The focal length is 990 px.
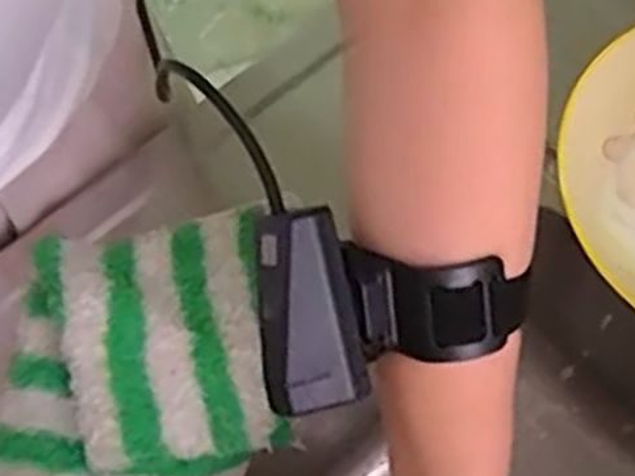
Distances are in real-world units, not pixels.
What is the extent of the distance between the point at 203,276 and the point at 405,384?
17.2cm

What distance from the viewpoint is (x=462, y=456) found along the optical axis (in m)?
0.357

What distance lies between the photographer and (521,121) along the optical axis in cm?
33.2

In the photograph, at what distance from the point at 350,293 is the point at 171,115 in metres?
0.280

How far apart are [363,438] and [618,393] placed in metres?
0.167

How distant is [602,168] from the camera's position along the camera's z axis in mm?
503

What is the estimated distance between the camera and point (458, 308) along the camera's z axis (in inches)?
13.47

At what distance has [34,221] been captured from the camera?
55.0 cm

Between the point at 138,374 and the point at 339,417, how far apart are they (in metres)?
0.197

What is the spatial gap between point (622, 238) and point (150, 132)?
0.277 meters

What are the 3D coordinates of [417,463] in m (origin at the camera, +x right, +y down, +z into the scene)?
(0.037, 0.083, 0.366)

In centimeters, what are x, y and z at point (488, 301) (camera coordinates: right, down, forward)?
(6.0, 2.3, 34.6)

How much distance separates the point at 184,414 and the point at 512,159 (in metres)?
0.215

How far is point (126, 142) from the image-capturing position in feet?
1.886

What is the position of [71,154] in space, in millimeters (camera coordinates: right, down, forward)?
(-122, -42, 524)

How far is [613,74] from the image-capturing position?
0.524 metres

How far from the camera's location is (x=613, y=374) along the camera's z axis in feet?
2.030

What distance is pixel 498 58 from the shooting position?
32.2 cm
